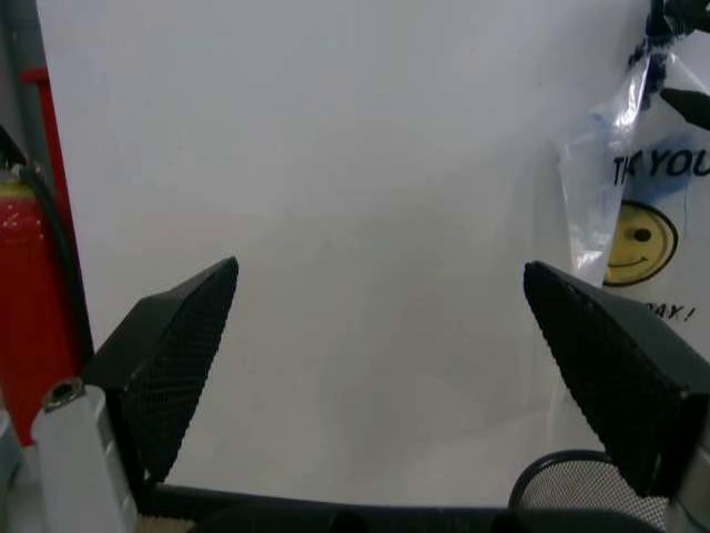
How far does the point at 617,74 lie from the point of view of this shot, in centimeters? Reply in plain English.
The point at 617,74 appears at a camera distance of 44.1 centimeters.

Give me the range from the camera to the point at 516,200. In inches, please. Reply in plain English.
The camera is separated from the point at 516,200 by 19.0 inches.

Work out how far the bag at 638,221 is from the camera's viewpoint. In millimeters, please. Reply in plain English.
The bag at 638,221 has a depth from the camera of 464 millimeters.

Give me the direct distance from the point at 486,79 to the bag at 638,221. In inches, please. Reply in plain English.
The distance of the point at 486,79 from the bag at 638,221 is about 9.6 inches.

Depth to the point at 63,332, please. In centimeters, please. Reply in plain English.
Looking through the camera, the point at 63,332 is about 58.5 centimeters away.

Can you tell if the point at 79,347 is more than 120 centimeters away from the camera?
No.

